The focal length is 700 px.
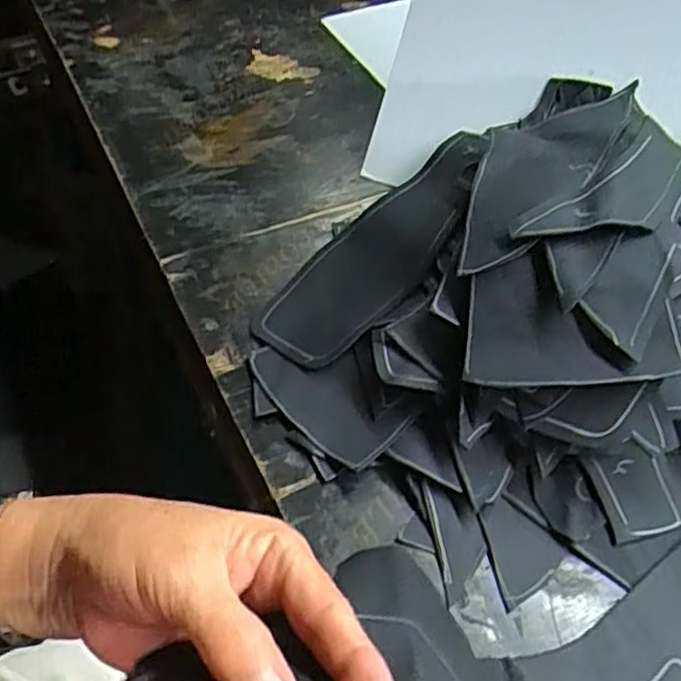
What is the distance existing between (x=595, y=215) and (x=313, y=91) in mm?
297

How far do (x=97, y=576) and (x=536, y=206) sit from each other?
0.24 meters

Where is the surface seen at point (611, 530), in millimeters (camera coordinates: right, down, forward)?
(129, 90, 333)

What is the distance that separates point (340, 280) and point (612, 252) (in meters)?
0.15

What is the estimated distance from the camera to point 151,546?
0.809ft

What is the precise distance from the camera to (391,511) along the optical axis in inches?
13.40

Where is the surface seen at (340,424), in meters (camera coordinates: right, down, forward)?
(0.000, 0.043, 0.358)

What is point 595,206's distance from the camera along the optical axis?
0.33 meters

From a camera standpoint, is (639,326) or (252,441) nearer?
(639,326)

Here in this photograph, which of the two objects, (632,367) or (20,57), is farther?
(20,57)

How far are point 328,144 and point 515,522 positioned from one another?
303mm

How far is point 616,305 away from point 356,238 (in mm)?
173

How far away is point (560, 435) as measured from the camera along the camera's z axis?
12.63 inches

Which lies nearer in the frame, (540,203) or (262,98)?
(540,203)

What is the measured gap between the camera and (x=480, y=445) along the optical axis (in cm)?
33.9

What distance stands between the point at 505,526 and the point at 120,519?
0.18m

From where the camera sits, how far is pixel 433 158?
447 mm

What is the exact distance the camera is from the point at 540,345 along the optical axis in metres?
0.32

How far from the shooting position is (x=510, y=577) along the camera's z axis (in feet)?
1.05

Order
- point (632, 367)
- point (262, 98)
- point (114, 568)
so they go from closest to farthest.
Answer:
point (114, 568) < point (632, 367) < point (262, 98)

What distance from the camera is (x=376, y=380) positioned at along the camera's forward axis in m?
0.36

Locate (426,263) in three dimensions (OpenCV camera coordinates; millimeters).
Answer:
(48, -43, 391)

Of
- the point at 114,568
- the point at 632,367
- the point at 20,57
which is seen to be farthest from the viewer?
the point at 20,57
